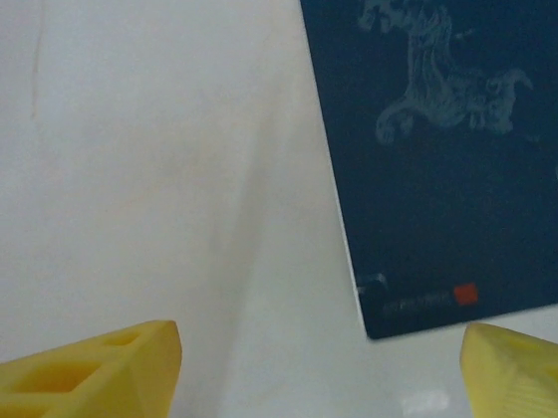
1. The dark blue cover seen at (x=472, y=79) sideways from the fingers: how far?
Best guess: 2.0 in to the right.
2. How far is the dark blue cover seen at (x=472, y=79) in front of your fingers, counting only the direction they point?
About 2.6 in, forward only.
